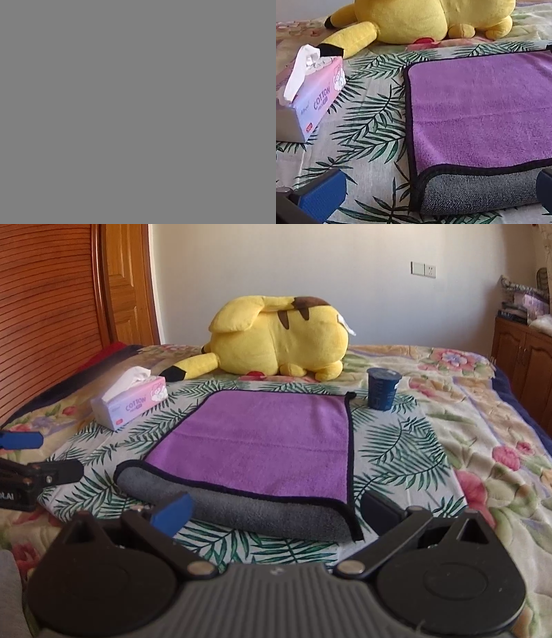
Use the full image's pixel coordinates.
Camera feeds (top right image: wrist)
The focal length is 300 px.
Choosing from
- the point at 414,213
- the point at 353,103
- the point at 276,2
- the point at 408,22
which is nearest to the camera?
the point at 414,213

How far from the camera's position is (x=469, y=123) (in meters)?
0.359

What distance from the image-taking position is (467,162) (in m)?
0.304

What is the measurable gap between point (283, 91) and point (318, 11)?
149.2cm

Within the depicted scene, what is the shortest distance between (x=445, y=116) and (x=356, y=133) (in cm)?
11.7

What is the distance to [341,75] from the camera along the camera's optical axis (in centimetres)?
46.5

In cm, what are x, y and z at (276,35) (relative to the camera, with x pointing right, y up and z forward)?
(-41.3, 22.3, 79.3)

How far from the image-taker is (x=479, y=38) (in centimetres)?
68.5

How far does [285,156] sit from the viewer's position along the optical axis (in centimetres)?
34.7

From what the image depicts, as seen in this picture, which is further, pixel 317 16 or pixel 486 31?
pixel 317 16

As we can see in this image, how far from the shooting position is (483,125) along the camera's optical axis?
1.162 ft

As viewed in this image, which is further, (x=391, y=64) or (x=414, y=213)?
(x=391, y=64)

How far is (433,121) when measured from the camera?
1.217 feet

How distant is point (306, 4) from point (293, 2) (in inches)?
3.56

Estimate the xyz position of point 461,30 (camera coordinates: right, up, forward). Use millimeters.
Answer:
(110, 189, 667)

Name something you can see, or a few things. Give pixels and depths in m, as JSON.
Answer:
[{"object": "tissue box", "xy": [298, 98], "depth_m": 0.353}, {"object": "leaf-print bed cover", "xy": [378, 119], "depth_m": 0.395}]

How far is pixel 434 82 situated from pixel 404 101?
0.062 meters

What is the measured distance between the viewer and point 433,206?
0.243 meters
